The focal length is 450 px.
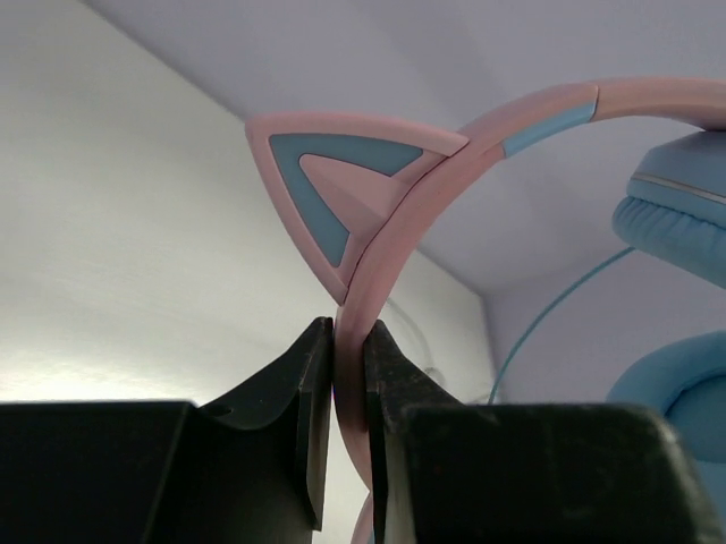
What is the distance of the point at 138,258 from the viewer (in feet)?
1.336

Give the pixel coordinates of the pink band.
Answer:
[386,251]

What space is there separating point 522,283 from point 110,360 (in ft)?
2.789

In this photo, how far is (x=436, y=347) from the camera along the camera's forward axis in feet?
2.601

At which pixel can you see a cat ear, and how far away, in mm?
(342, 171), 105 mm

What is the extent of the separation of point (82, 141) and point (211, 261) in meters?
0.160

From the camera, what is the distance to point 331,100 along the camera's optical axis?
0.576 meters

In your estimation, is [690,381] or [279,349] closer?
[690,381]

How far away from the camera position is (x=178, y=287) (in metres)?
0.430

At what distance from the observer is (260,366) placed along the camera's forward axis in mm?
475

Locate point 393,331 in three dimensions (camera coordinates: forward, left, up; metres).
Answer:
(0.702, -0.042, -0.084)

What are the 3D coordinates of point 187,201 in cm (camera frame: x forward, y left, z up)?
(47.5, 19.2, 8.3)

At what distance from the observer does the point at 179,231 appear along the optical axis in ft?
1.488

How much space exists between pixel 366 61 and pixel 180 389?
1.371 feet

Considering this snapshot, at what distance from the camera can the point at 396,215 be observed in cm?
10.9

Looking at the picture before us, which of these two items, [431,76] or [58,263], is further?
[431,76]

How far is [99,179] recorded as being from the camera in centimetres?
40.3

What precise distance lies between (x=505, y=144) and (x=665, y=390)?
0.397 feet

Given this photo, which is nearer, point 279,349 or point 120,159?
point 120,159
